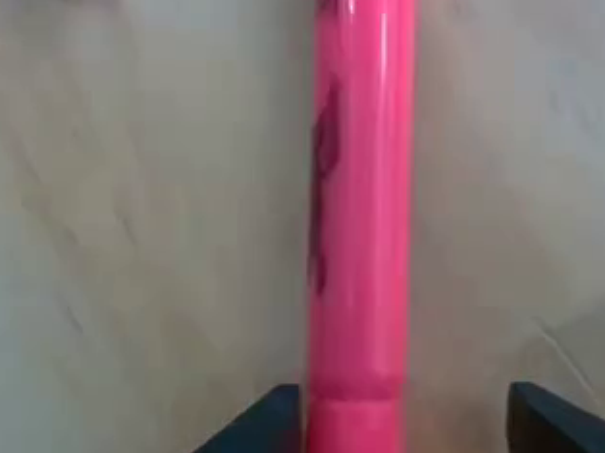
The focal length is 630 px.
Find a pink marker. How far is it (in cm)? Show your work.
Pixel: (361, 257)
Edge pixels: (309, 268), (407, 270)
Size in the image = sqrt((407 - 309)^2 + (270 - 268)^2) = 98 px
Real size: about 1.7 cm
Depth = focal length * real size / size in the image = 630 * 1.7 / 98 = 10.9 cm
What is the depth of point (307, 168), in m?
0.122
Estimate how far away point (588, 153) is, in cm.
11.9
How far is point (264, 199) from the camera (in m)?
0.123
